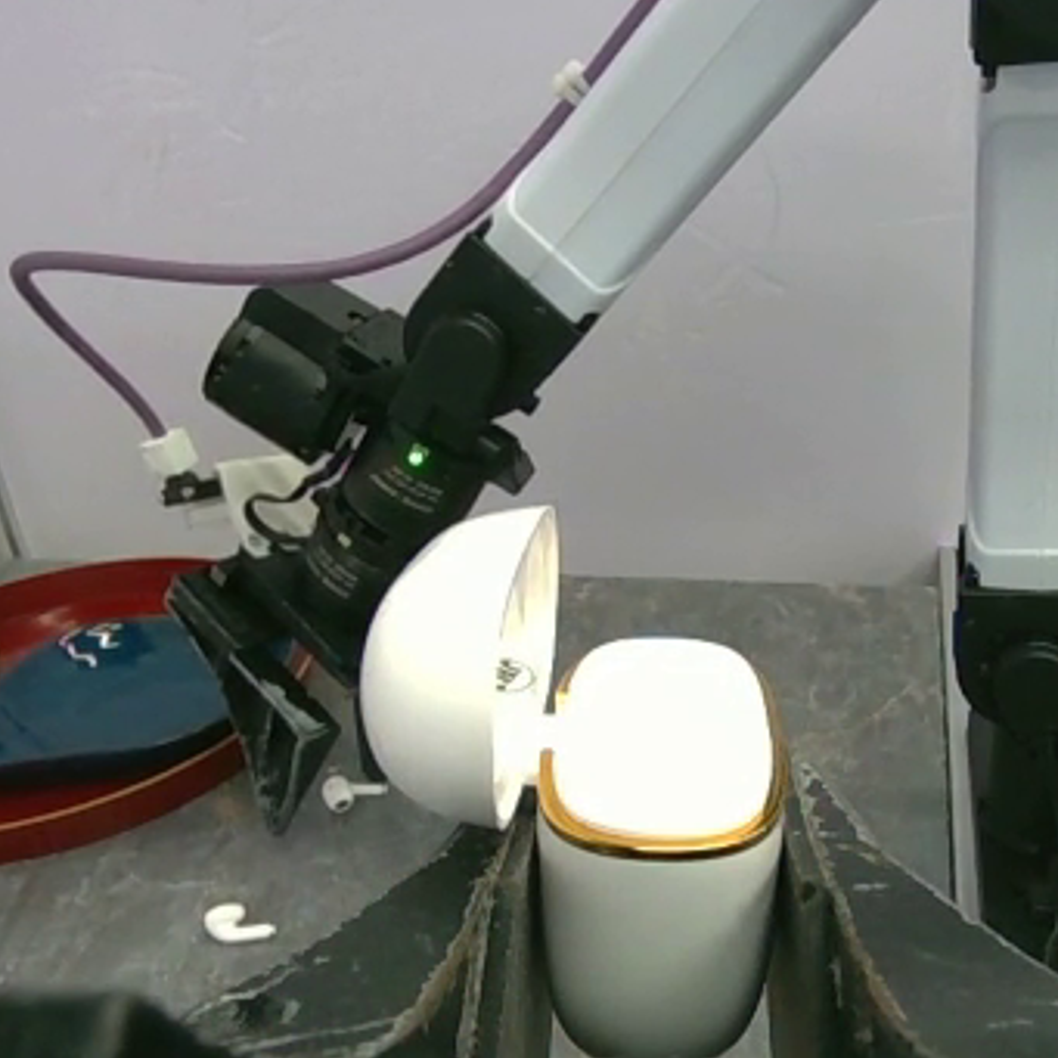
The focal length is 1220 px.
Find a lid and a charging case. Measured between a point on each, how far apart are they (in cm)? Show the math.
Lid: at (460, 640), depth ≈ 12.1 cm
Charging case: at (653, 755), depth ≈ 11.3 cm
Gap across the image ≈ 2.2 cm
Depth gap = 12.1 − 11.3 = 0.8 cm
Distance = √(gap across the image² + depth gap²) = √(2.2² + 0.8²) = 2.3 cm
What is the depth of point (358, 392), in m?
0.479
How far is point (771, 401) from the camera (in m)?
0.802
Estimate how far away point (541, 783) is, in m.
0.112
